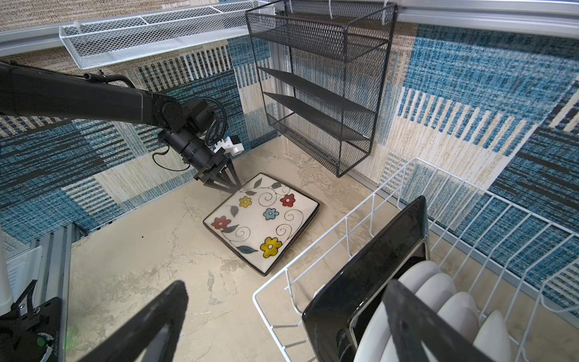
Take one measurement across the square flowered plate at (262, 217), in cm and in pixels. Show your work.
Real size ≈ 21.5 cm
Opposite edges: (232, 251), (286, 184)
Size in pixels = sqrt((286 - 232)^2 + (251 - 184)^2) = 86 px
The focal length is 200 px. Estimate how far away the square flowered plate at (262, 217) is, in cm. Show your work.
Distance from the camera = focal length * real size / size in pixels = 200 * 21.5 / 86 = 50.0 cm
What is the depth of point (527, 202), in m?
0.35
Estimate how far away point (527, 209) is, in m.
0.36
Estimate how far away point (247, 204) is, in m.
0.54
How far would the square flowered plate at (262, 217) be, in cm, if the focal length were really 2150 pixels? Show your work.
Distance from the camera = focal length * real size / size in pixels = 2150 * 21.5 / 86 = 537.5 cm
